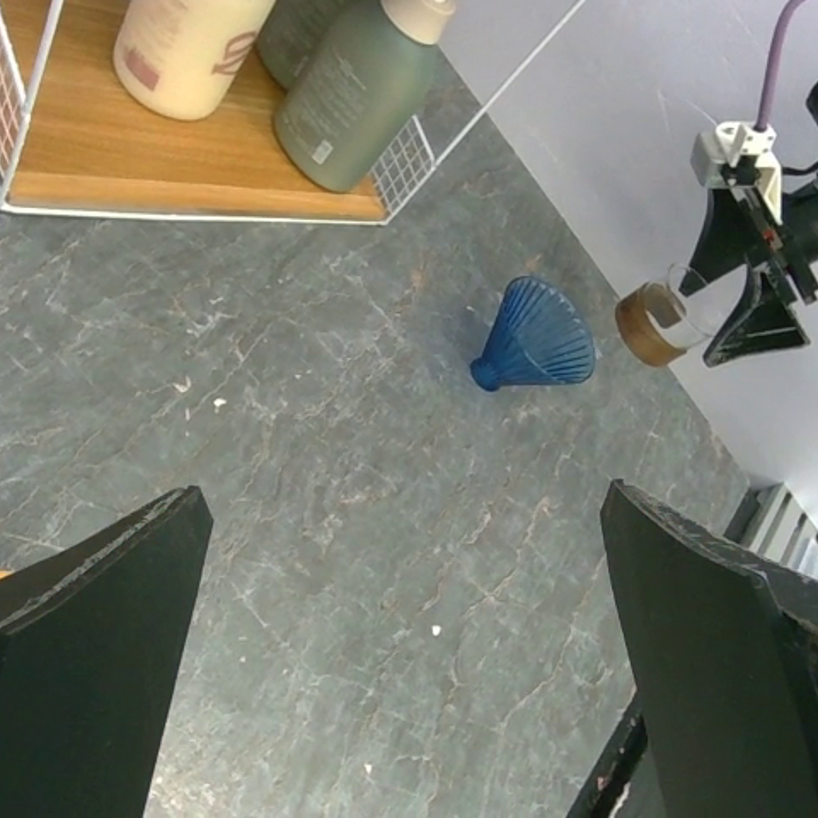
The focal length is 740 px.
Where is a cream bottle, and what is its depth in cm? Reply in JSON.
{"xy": [186, 38], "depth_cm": 46.5}
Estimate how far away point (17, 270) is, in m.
0.421
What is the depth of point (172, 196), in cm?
49.6
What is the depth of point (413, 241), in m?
0.645
